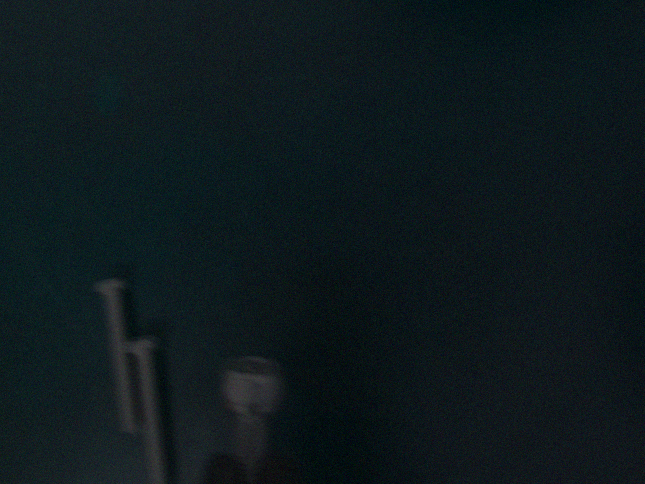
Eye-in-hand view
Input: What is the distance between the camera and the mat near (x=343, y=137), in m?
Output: around 0.135 meters
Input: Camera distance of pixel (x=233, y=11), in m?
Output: around 0.140 meters
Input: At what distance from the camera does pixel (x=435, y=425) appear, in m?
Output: around 0.125 meters
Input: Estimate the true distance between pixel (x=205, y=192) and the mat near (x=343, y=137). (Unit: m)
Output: around 0.046 meters
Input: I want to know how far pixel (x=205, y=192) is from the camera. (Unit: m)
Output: around 0.131 meters
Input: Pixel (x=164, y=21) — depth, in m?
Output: around 0.139 meters
